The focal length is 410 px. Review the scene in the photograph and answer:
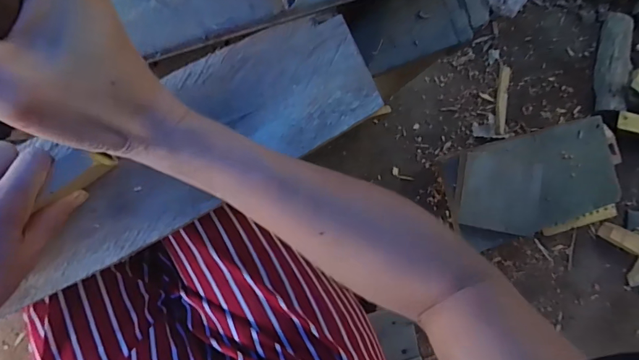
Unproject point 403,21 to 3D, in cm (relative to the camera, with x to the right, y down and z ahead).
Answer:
(9.3, -17.3, 44.6)

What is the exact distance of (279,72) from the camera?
0.368 meters

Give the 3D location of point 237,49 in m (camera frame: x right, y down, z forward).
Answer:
(-0.073, -0.116, 0.362)

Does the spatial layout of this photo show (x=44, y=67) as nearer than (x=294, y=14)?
Yes

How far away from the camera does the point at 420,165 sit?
109.6 cm

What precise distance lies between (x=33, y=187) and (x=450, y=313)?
0.287m

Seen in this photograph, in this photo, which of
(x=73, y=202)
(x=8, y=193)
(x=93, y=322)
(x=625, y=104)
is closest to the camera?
(x=8, y=193)

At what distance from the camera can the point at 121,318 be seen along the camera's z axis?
42.0cm

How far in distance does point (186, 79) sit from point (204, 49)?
30mm

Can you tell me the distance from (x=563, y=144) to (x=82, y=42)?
1116 millimetres

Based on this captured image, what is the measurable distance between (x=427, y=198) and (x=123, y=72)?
1.008 meters

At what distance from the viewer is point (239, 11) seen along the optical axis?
35.5 centimetres

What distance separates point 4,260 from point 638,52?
1.455 metres

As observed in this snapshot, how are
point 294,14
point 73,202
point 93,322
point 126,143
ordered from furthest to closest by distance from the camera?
point 93,322
point 294,14
point 73,202
point 126,143

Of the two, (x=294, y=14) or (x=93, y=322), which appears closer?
(x=294, y=14)

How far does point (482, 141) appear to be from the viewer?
1118mm

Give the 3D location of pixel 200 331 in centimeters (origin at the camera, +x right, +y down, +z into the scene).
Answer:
(-12.3, 15.6, 42.0)

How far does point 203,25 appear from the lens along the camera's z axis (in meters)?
0.350

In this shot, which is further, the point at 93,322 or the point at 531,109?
the point at 531,109

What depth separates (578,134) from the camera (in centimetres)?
101.6

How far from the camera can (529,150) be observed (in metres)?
1.001

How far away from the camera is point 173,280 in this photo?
47.0 centimetres

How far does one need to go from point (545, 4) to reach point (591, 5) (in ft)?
0.404
